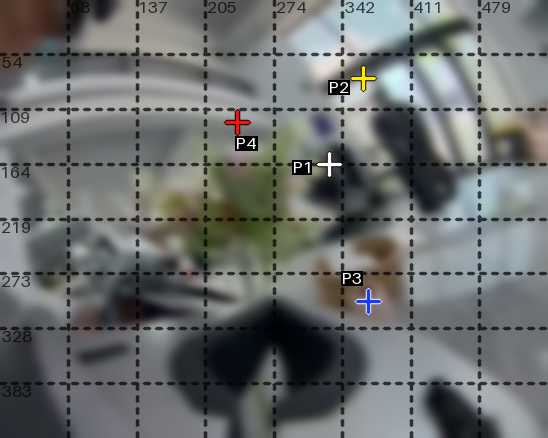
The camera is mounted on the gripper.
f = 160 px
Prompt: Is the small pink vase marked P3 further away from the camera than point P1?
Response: no

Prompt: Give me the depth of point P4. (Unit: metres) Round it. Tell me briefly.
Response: 2.4 m, roughly.

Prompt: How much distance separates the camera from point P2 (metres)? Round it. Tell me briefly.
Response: It's about 2.4 m away.

